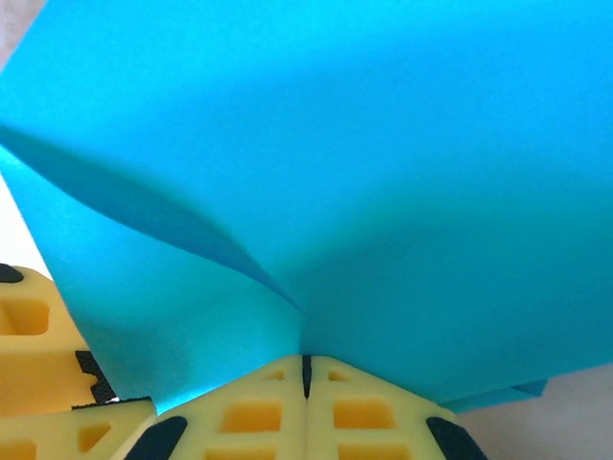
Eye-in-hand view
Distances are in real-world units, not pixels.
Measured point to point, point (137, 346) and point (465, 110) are 3.6 inches apart.
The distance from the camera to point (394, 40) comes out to 2.6 inches.
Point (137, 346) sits 3.8 inches from the camera.
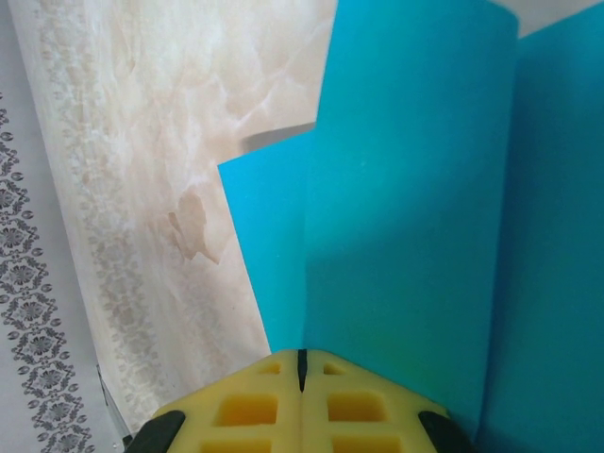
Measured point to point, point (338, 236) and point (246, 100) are 1.7 inches apart.
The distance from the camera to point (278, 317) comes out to 4.0 inches.
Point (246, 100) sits 3.8 inches from the camera.
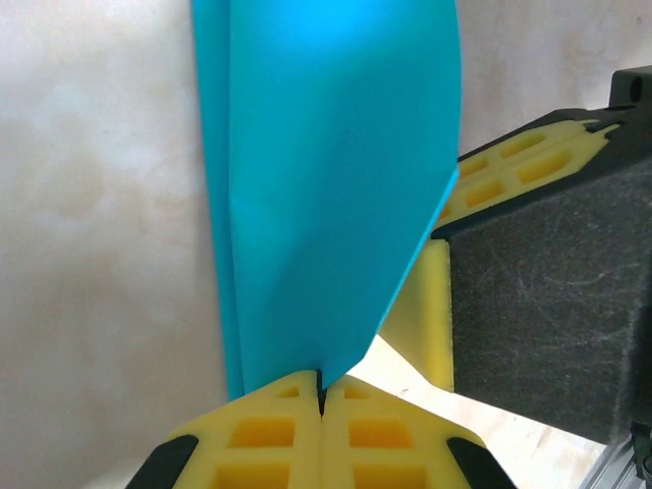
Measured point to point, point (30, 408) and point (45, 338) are 0.6 inches apart.
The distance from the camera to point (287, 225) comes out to 3.5 inches.
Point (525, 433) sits 7.0 inches from the camera.
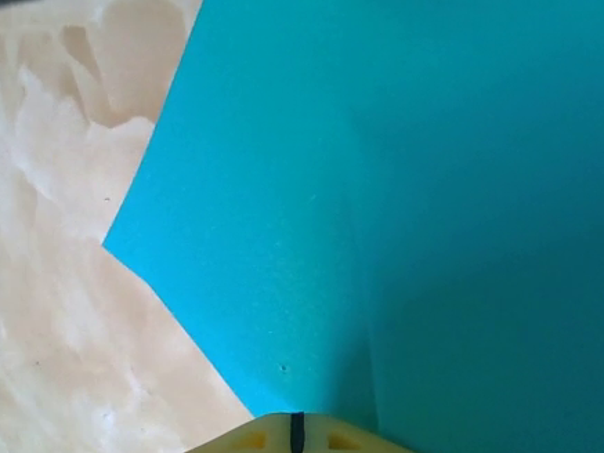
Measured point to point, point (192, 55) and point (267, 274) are 1.6 inches apart.
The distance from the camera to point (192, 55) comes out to 3.8 inches.
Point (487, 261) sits 3.0 inches from the camera.
